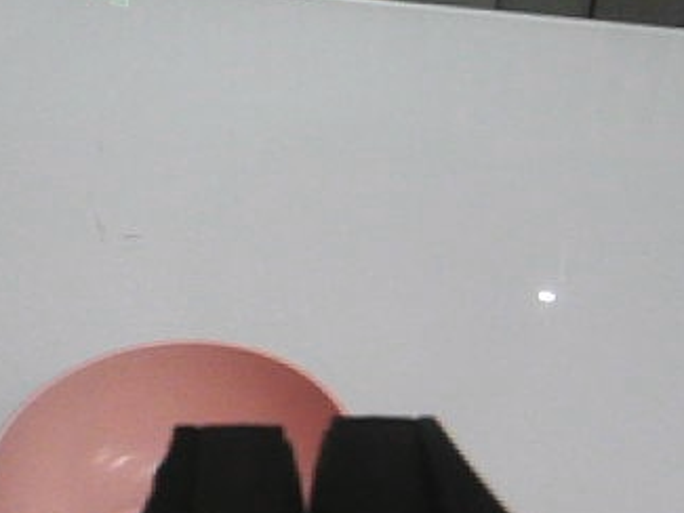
**Need depth of pixel (605, 421) from the camera.
A: 311 millimetres B: 474 millimetres**
B

**Less than 300 millimetres between the lens and pixel (146, 215)?
A: Yes B: No**
B

**From where the camera stands, is pixel (533, 11) or pixel (230, 26) closer?
A: pixel (533, 11) B: pixel (230, 26)**
B

**farther from camera: pixel (533, 381) or pixel (68, 83)?
A: pixel (68, 83) B: pixel (533, 381)**
A

**Tell me the distance from the camera to pixel (367, 17).
A: 1326 millimetres B: 845 millimetres C: 2083 millimetres D: 3272 millimetres**
B

